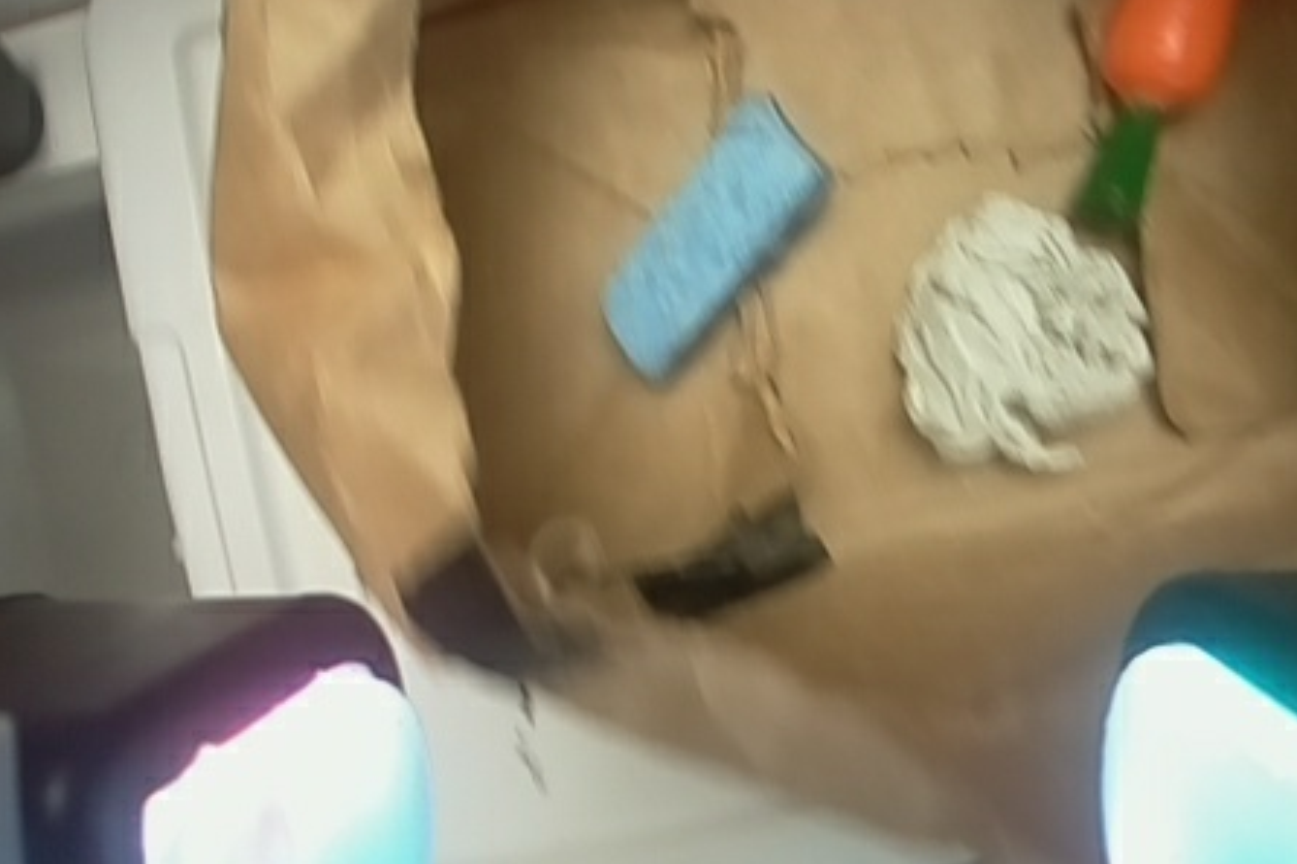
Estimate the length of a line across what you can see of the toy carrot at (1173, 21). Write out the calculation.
Actual size ≈ 2.9 cm
Opposite edges: (1113, 4), (1230, 38)
Apparent size = √((1230 - 1113)² + (38 - 4)²) = 122 px
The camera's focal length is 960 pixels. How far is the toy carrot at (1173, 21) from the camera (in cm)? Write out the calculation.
Depth = focal length · actual size / apparent size = 960 · 2.9 / 122 = 22.8 cm
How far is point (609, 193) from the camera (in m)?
0.251
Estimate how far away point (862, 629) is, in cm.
22.7
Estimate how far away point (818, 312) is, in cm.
25.2
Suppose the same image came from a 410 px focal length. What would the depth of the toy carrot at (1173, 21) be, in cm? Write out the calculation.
Depth = focal length · actual size / apparent size = 410 · 2.9 / 122 = 9.7 cm
